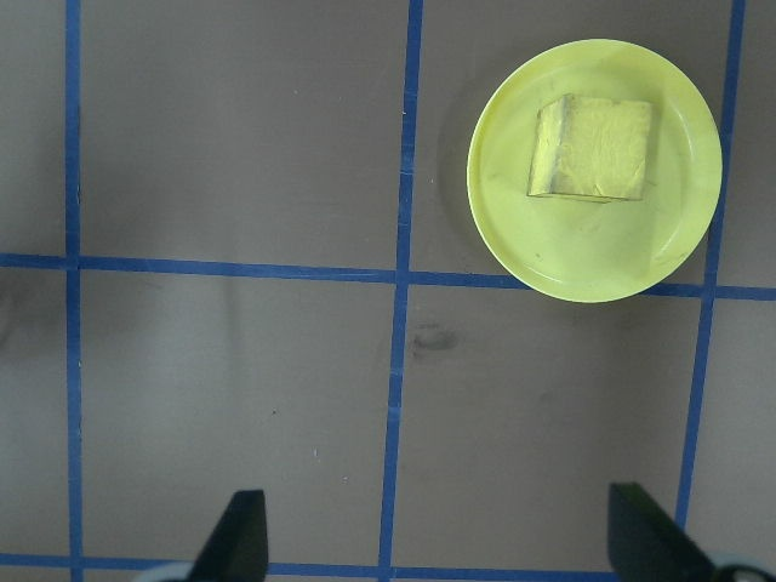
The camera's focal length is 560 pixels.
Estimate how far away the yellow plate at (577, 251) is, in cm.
39.7
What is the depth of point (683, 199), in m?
0.419
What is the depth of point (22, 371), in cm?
42.1
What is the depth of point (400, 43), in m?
0.402
